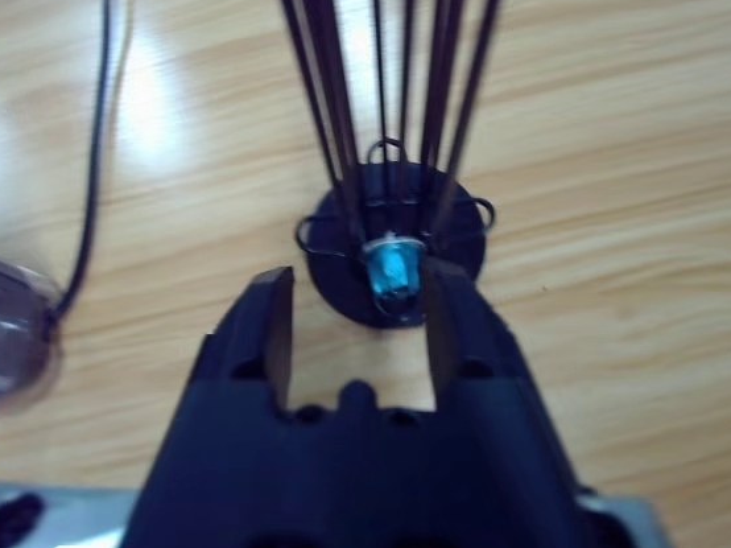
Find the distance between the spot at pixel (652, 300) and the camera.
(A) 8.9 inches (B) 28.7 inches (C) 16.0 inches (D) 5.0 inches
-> (A)
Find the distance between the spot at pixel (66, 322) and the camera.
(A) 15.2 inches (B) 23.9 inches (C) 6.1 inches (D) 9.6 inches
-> (D)
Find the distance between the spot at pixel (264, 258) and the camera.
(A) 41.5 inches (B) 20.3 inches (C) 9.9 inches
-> (C)
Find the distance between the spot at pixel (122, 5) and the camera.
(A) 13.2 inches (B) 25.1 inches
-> (A)
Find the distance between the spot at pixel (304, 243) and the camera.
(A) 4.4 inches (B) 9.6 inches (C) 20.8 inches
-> (B)
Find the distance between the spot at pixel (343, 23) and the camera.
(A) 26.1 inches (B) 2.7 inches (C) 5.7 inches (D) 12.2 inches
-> (D)
